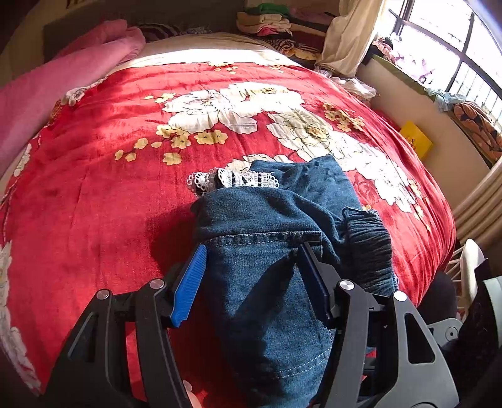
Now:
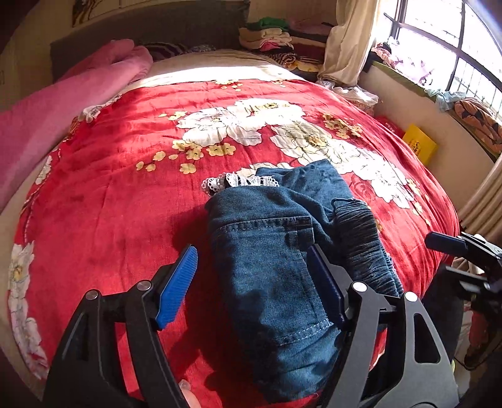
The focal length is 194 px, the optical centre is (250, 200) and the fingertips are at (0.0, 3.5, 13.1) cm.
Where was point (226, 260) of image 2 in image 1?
[217, 282]
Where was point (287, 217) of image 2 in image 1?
[294, 231]
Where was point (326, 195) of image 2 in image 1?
[330, 196]
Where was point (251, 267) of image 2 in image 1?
[248, 291]
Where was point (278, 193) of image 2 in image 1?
[283, 199]
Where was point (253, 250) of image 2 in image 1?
[251, 271]
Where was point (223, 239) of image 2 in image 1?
[214, 255]
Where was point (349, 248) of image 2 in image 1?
[362, 273]
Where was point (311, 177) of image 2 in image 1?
[315, 175]
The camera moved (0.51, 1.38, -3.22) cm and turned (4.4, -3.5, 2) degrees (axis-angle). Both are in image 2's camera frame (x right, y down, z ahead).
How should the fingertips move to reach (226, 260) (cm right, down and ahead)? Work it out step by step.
Match in image 1: (217, 282)
Lens distortion: too large to triangulate
Estimated depth ≈ 14.2 cm
Right of the camera = (x − centre x) × depth / focal length = (226 − 250) × 14.2 / 194 = -1.8 cm
Down from the camera = (y − centre y) × depth / focal length = (260 − 200) × 14.2 / 194 = 4.4 cm
Offset = (right, down, depth) − fingertips = (-1.8, 4.4, 14.2) − (0.0, 3.5, 13.1) = (-1.8, 0.9, 1.1) cm
Between the fingers? maybe
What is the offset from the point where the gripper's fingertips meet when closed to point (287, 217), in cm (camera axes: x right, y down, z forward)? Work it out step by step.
Match in image 1: (294, 231)
Lens distortion: small
With the camera's turn undone = (294, 231) rotated by (-4.4, 3.5, -2) degrees = (309, 245)
Shift in y = 245 − 217 = 28 px
Pixels from centre = 245 − 200 = 45 px
Depth = (focal length × move down − pixels from centre × move ahead) / shift = (194 × 1.38 − 45 × (-3.22)) / 28 = (267.72 − (-144.9)) / 28 = 412.62 / 28 = 14.7 cm
Right of the camera = (x − centre x) × depth / focal length = (287 − 250) × 14.7 / 194 = 2.8 cm
Down from the camera = (y − centre y) × depth / focal length = (217 − 200) × 14.7 / 194 = 1.3 cm
Offset = (right, down, depth) − fingertips = (2.8, 1.3, 14.7) − (0.0, 3.5, 13.1) = (2.8, -2.2, 1.6) cm
Between the fingers? no
